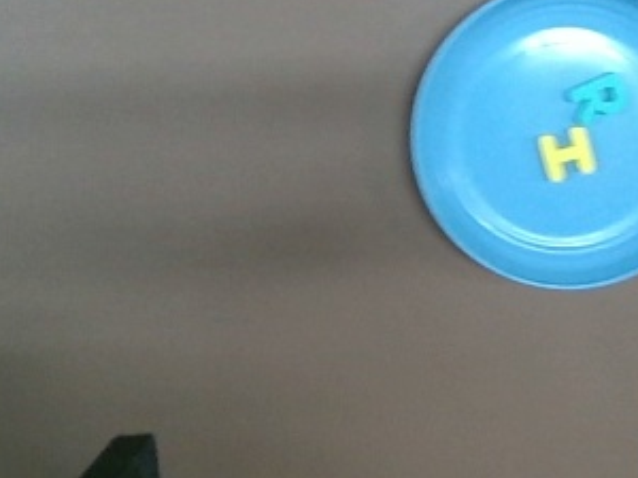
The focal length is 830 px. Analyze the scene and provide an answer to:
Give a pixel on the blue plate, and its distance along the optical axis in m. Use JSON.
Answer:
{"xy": [464, 173], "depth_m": 0.523}

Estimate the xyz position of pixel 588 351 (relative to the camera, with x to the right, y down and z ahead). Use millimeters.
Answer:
(184, 78, 555)

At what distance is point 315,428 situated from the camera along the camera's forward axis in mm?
606

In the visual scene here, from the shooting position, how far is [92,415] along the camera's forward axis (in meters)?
0.63

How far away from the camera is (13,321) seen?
62.0cm

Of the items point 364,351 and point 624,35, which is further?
point 364,351

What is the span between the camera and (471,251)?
20.61 inches

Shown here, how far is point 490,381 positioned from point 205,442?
207mm

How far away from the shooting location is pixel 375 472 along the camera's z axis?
1.995 feet

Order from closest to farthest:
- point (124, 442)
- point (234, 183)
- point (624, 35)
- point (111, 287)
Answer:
point (124, 442) < point (624, 35) < point (234, 183) < point (111, 287)

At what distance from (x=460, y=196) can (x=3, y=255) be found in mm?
316

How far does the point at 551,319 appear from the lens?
0.55 metres

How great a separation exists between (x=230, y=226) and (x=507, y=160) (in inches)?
7.50

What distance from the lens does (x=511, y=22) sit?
1.600 ft

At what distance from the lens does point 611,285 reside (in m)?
0.54

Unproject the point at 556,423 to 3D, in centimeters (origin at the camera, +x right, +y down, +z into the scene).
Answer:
(16.6, 13.0, 57.4)

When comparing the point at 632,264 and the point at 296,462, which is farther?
the point at 296,462

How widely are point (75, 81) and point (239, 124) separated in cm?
11.0
